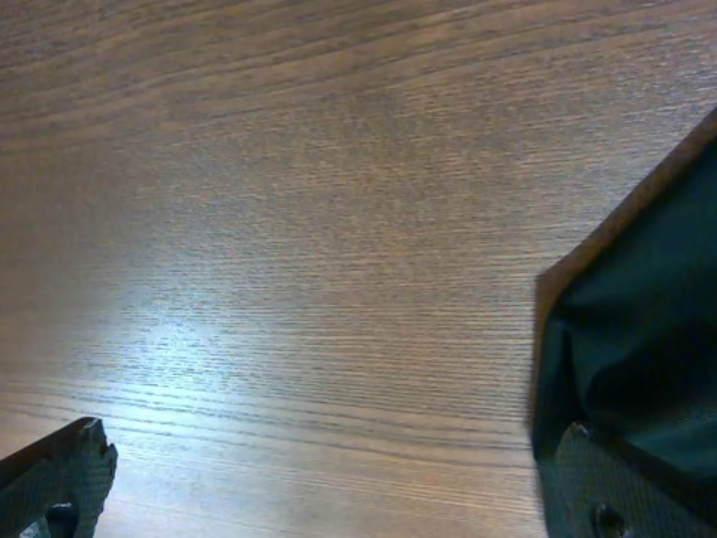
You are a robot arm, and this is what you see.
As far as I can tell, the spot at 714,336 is 6 inches from the camera.
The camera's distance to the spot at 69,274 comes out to 9 inches.
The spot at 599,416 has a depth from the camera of 7 inches.
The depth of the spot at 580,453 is 4 inches.
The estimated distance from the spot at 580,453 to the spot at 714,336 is 4 inches.
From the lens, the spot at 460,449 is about 9 inches away.
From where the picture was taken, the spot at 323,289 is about 8 inches away.
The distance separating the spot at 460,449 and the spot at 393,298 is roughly 3 inches.
